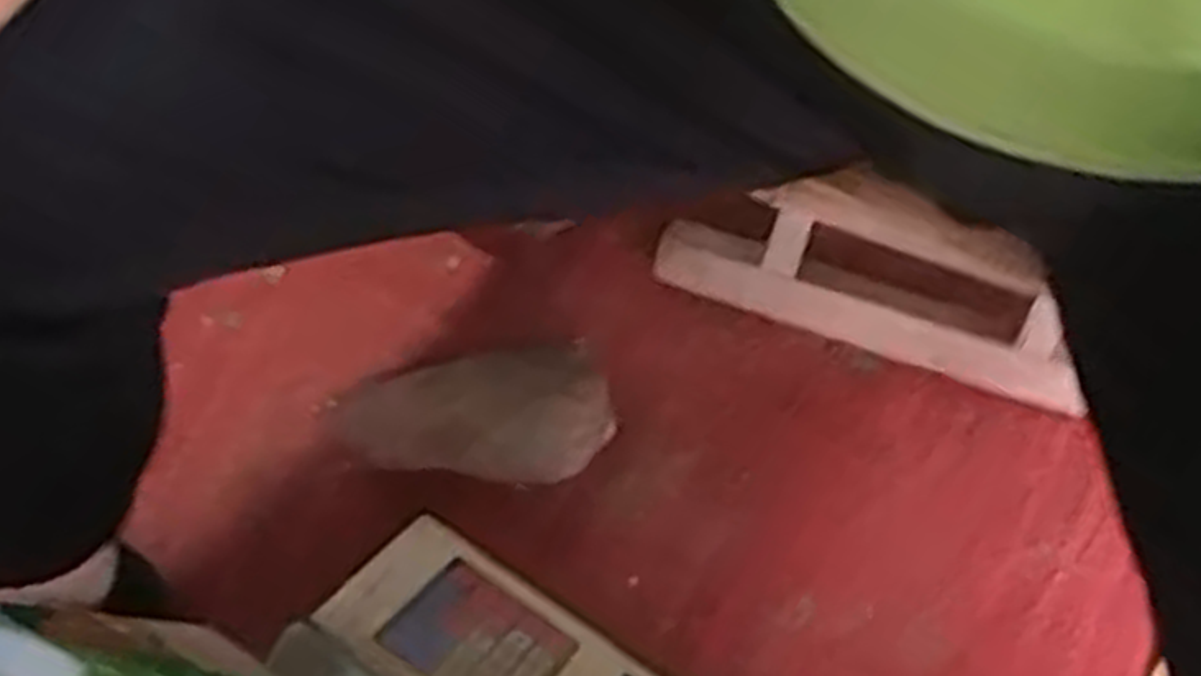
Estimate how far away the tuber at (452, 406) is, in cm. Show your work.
Opposite edges: (326, 415), (615, 415)
Actual size ≈ 14.8 cm
Size in the image = 615 − 326 = 289 px
Focal length ≈ 1270 px
Depth = focal length × actual size ÷ size in the image = 1270 × 14.8 ÷ 289 = 65.0 cm
